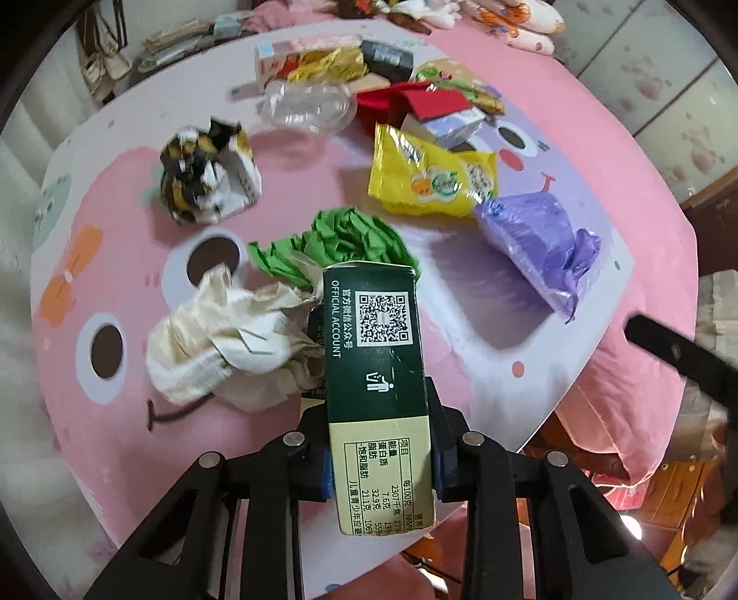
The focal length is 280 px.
Q1. Estimate the distance between the camera and point 442,315. Use a full sentence.
A1. In this image, the depth of point 442,315 is roughly 21.4 centimeters.

Q2. What distance separates point 273,183 from point 357,160? Tell me briefly.
A2. The Euclidean distance from point 273,183 to point 357,160 measures 7.9 centimeters.

Q3. Give the pixel coordinates of a red box.
A3. 415,104

Q4. What's the z-distance of the purple plastic bag from the camera? Use a full sentence.
A4. Relative to the camera, the purple plastic bag sits at a depth of 20.0 centimeters.

Q5. Point to a yellow snack bag, then give the depth in centimetres.
A5. 429,173, 21.1 centimeters

Q6. Where in the image can you see a cream paper wad?
A6. 231,346

